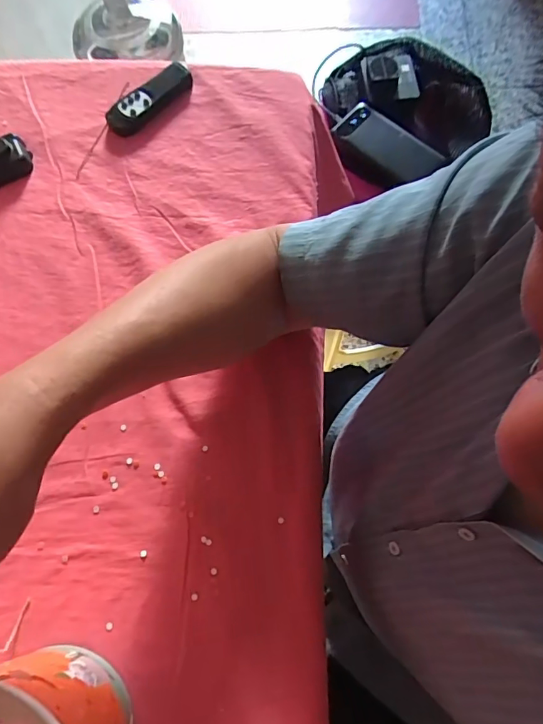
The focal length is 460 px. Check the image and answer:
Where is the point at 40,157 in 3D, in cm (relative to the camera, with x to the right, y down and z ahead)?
(-26.6, -23.6, 53.4)

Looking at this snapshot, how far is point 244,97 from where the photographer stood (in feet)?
1.833

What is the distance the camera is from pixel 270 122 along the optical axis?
0.546 metres

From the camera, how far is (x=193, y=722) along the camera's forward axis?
1.193ft

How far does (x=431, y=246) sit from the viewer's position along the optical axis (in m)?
0.298

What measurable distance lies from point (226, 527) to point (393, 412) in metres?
0.177

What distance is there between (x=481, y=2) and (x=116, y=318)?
86.60 inches

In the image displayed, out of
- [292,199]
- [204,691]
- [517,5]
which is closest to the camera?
[204,691]

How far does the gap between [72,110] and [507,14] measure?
192.8 centimetres

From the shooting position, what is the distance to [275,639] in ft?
1.265

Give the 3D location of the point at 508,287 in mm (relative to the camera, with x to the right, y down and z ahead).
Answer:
(137, -43, 266)

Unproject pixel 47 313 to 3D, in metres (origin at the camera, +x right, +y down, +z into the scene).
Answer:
(-0.229, -0.050, 0.473)

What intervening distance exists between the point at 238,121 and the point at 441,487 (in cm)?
46.5

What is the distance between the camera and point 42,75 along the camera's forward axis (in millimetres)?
566

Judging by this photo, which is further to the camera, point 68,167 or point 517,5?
point 517,5

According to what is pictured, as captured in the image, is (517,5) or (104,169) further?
(517,5)

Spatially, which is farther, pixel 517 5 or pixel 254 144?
pixel 517 5

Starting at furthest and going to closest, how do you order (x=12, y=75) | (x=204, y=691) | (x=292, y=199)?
1. (x=12, y=75)
2. (x=292, y=199)
3. (x=204, y=691)

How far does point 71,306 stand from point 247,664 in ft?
1.211

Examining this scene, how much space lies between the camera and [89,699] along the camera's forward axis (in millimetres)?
309

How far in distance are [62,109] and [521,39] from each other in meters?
1.891

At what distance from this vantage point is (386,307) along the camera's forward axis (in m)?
0.335

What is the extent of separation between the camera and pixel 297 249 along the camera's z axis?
1.185 ft
